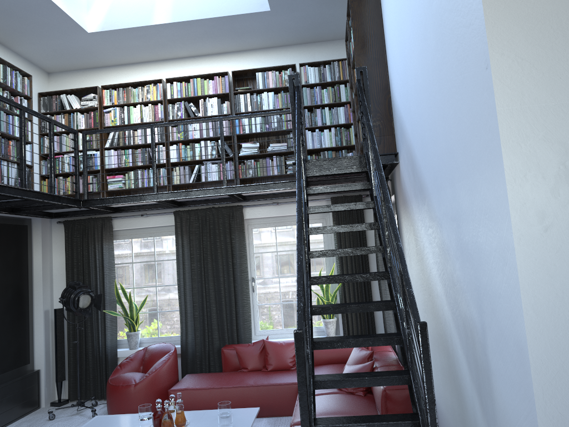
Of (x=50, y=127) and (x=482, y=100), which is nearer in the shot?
(x=482, y=100)

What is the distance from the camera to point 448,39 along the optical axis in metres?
2.41

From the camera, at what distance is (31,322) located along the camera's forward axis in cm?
637

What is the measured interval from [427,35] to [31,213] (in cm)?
545

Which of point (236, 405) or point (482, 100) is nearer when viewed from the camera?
point (482, 100)

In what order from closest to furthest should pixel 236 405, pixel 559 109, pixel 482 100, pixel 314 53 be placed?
pixel 559 109 < pixel 482 100 < pixel 236 405 < pixel 314 53

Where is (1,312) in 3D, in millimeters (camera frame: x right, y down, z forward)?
(-3342, 1397, 5812)

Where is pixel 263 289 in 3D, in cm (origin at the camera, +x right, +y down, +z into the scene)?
(-28, 128, 658)

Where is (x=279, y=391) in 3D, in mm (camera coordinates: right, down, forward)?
(-50, 2097, 5219)

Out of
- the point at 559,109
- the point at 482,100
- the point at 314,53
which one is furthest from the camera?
the point at 314,53

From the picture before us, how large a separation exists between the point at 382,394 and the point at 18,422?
4.41 meters

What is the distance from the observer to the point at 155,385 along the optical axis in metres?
5.55

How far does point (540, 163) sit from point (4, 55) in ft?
20.9

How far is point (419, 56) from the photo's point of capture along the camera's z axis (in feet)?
10.3

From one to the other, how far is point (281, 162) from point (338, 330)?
2307 millimetres

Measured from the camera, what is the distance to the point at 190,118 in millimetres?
6516

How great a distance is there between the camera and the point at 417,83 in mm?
3262

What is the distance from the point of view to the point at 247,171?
20.9 feet

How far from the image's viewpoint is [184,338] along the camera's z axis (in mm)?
6373

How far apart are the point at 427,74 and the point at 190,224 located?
4.28 m

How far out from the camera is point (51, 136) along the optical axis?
17.5 feet

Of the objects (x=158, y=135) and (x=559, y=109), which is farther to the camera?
(x=158, y=135)

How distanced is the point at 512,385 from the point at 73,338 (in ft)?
19.6
